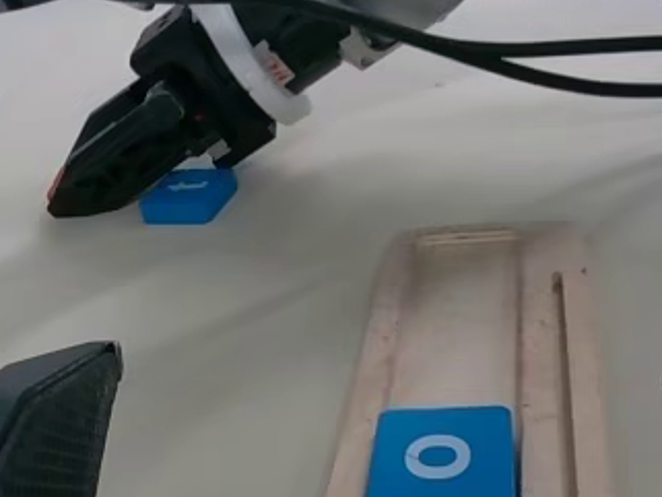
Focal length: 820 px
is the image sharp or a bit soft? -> a bit soft and blurry
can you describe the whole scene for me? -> a robot arm with a black gripper and a white ring reaches in from the top, with its fingers at a blue piece on a pale surface. a light wooden tray with a narrow slot sits at the lower right and has a blue piece with a white ring shape in it. black cables run across the top, and a dark gripper finger pokes in at the lower left.
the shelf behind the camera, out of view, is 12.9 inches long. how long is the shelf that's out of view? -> 12.9 inches
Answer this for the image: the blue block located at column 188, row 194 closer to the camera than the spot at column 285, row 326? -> no
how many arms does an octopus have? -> an octopus has eight arms.
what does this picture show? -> a black robot gripper is at a blue piece on a pale surface, near a light wooden tray holding another blue piece marked with a white ring shape.
